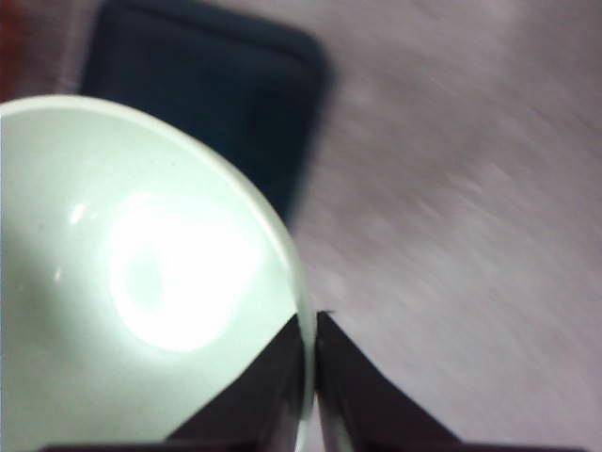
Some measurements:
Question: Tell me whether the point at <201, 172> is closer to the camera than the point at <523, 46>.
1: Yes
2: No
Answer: 1

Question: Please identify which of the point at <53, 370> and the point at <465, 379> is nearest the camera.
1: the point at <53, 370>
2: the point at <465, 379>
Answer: 1

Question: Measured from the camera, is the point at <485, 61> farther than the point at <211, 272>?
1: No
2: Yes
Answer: 2

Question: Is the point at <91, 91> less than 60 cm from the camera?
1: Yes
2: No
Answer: 1

